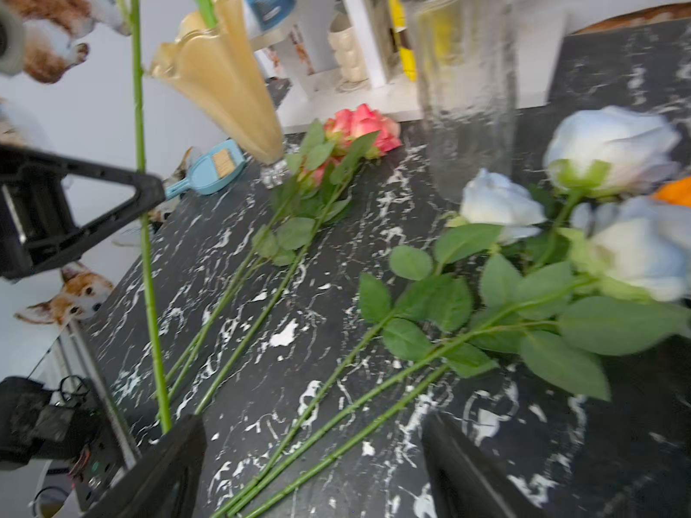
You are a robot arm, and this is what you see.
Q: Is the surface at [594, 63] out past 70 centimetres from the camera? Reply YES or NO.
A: NO
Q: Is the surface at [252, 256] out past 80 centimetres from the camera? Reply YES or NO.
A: NO
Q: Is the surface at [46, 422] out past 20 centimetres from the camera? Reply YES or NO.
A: YES
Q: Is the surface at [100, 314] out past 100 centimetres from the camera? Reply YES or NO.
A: NO
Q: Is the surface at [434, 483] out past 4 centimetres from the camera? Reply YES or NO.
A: YES
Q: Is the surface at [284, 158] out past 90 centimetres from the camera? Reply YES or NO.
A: NO
